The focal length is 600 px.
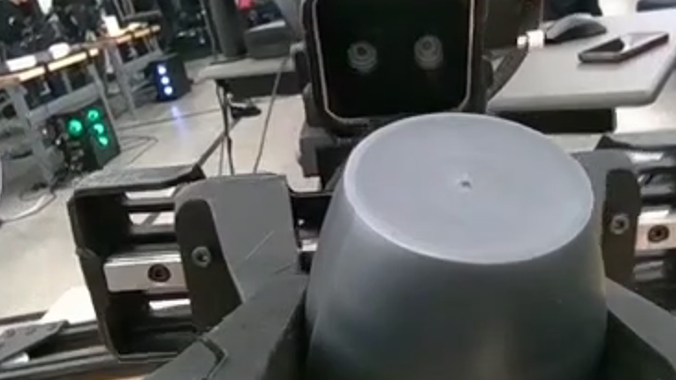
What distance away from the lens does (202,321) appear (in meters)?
0.166

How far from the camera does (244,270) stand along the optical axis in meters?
0.138

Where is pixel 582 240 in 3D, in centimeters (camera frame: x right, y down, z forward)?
(3.1, 0.6, 7.2)

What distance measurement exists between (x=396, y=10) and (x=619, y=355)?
112 mm

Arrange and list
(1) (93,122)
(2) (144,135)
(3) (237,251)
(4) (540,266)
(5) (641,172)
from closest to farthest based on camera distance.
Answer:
1. (4) (540,266)
2. (3) (237,251)
3. (5) (641,172)
4. (1) (93,122)
5. (2) (144,135)

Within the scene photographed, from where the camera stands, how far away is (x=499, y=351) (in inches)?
2.78

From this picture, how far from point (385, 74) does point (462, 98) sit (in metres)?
0.026

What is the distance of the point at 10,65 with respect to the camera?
176.42 inches

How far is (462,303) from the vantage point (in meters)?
0.069

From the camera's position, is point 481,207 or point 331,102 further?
point 331,102

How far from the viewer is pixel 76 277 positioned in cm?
281.5

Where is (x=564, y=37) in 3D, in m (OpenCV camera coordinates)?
(0.399, -0.269, 1.020)

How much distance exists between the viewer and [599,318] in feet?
0.258

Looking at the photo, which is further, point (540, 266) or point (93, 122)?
point (93, 122)

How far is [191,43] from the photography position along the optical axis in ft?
18.483

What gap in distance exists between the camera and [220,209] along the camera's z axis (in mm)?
149

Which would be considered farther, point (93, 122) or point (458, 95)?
point (93, 122)

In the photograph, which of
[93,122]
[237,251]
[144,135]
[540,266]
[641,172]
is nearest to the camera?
[540,266]

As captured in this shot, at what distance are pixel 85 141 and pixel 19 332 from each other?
4.195 metres

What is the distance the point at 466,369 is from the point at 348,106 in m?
0.117

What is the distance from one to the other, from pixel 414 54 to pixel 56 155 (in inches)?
185.95

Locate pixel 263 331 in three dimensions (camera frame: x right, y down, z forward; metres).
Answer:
(-0.010, 0.018, 0.079)
